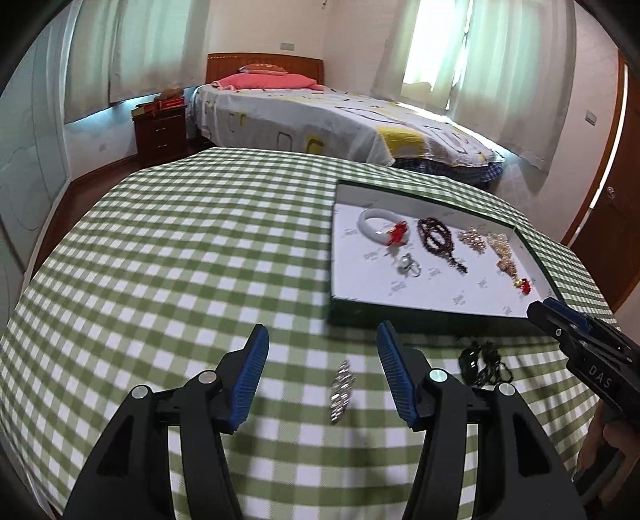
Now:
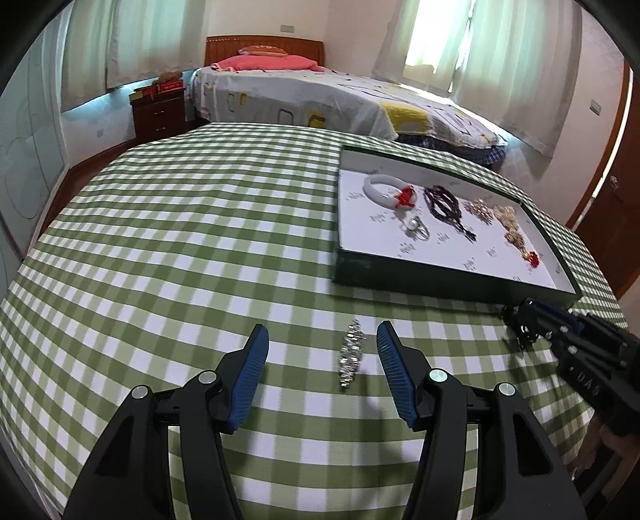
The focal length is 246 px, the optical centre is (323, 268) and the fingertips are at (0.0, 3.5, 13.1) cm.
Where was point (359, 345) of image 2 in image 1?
[349, 382]
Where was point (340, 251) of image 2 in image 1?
[333, 298]
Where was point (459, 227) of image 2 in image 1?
[451, 260]
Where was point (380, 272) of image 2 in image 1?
[370, 314]
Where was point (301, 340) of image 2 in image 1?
[296, 378]
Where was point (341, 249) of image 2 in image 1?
[334, 297]
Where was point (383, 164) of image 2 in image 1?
[378, 197]
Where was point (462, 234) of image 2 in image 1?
[454, 267]
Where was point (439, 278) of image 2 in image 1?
[427, 318]
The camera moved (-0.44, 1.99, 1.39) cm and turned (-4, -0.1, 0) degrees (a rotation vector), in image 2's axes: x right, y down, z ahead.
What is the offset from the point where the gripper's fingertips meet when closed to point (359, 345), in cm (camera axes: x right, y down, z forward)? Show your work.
Same point in image 1: (349, 382)
Lens distortion: too large to triangulate
Estimated depth ≈ 14.8 cm
Right of the camera ≈ 2.2 cm
Down from the camera ≈ 4.9 cm
From the fingertips = (right, down, depth) - fingertips = (2.2, 4.9, 14.8) - (0.0, 3.5, 13.1) = (2.2, 1.4, 1.7) cm
Is that point where the fingertips would close? maybe
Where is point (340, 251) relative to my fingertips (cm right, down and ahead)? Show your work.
Same point in image 1: (333, 298)
Lens distortion: small
Without the rotation = (333, 298) rotated by (4, 0.1, 0) degrees = (333, 281)
Parallax in y = 281 - 251 = 30 px
Pixels from centre = 281 - 268 = 13 px
Depth = (focal length · move down - pixels from centre · move ahead) / parallax = (246 · 1.99 - 13 · 1.39) / 30 = (489.54 - 18.07) / 30 = 471.47 / 30 = 15.7 cm
Right of the camera = (x - centre x) · depth / focal length = (340 - 323) · 15.7 / 246 = 1.1 cm
Down from the camera = (y - centre y) · depth / focal length = (251 - 268) · 15.7 / 246 = -1.1 cm
From the fingertips = (right, down, depth) - fingertips = (1.1, -1.1, 15.7) - (0.0, 3.5, 13.1) = (1.1, -4.6, 2.6) cm
Is that point where the fingertips would close? no
